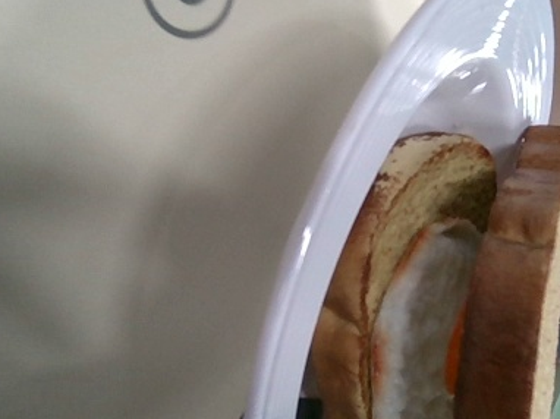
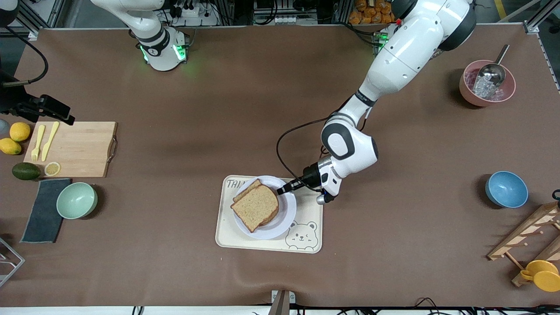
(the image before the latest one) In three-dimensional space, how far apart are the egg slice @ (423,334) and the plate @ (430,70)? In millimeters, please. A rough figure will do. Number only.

78

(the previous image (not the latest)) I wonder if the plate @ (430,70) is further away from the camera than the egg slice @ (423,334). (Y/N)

N.

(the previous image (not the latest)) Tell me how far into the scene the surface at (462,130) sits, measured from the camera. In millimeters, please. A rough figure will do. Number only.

209

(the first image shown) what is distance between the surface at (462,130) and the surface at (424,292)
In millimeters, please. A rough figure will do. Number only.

71

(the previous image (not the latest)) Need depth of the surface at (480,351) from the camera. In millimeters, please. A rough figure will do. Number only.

148

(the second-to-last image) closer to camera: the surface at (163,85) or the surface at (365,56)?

surface at (163,85)

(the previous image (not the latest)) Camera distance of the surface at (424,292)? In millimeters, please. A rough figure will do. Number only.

171

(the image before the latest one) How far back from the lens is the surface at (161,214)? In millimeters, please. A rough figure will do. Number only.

179

